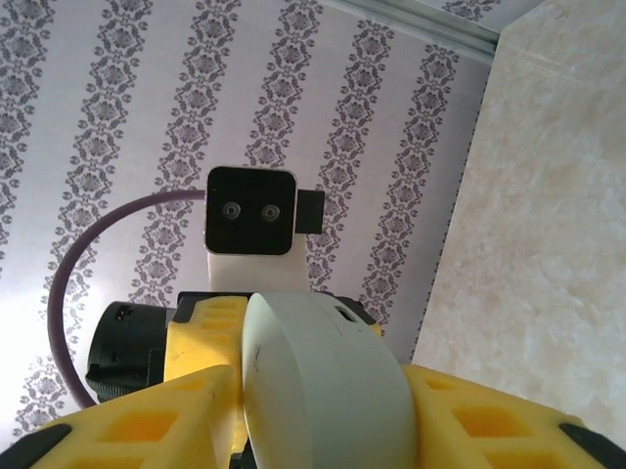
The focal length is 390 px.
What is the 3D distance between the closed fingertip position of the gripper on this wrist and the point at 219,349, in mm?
32

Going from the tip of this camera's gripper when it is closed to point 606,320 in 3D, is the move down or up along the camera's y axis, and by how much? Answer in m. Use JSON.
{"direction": "down", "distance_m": 0.041}

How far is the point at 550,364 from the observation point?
0.402m

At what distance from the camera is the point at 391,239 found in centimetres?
73.5

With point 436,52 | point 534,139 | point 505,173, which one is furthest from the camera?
point 436,52

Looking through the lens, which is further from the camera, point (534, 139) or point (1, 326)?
point (1, 326)

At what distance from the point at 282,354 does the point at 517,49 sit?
0.690m

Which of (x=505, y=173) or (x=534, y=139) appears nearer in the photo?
(x=534, y=139)

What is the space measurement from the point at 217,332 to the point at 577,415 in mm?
396

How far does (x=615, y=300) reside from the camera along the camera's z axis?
0.351 m

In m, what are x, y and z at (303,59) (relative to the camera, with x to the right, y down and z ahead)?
(-0.017, -0.317, 0.675)

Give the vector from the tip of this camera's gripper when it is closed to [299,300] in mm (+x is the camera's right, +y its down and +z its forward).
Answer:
(-4, -21, -4)

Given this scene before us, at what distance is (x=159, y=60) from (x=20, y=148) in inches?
10.49

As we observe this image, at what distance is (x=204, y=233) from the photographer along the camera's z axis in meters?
0.175

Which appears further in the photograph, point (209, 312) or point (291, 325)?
point (209, 312)

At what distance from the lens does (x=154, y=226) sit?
663 mm

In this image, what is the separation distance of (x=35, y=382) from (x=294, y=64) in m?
0.712

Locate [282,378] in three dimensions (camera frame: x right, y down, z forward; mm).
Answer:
(-6, 27, 75)

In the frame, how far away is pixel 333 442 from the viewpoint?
0.208 ft

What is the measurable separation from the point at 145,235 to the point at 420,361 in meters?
0.522

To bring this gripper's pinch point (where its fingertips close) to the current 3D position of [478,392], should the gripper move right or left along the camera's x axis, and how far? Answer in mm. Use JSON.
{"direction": "right", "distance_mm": 32}

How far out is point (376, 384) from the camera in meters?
0.070

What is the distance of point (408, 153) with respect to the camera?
723mm

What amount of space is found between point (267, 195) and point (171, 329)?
0.082m

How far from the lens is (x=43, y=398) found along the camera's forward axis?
0.662 m

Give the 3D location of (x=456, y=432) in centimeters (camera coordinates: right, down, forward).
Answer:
(2.3, 3.1, 6.1)

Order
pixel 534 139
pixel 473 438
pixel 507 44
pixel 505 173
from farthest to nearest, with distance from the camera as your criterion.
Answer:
pixel 507 44 → pixel 505 173 → pixel 534 139 → pixel 473 438
